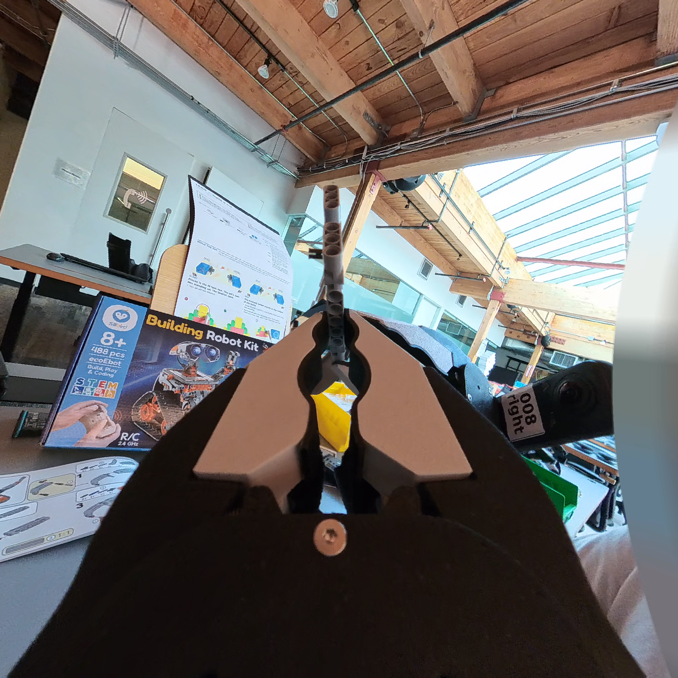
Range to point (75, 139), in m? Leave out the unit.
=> 3.27
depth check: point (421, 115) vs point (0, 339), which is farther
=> point (421, 115)
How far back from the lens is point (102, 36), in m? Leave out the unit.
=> 3.06
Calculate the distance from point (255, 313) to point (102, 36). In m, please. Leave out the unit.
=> 4.60
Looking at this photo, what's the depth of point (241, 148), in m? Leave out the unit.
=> 4.28
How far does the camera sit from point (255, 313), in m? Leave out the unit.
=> 0.71
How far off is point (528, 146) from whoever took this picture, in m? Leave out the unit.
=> 2.32
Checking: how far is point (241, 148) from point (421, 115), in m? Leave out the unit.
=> 2.69
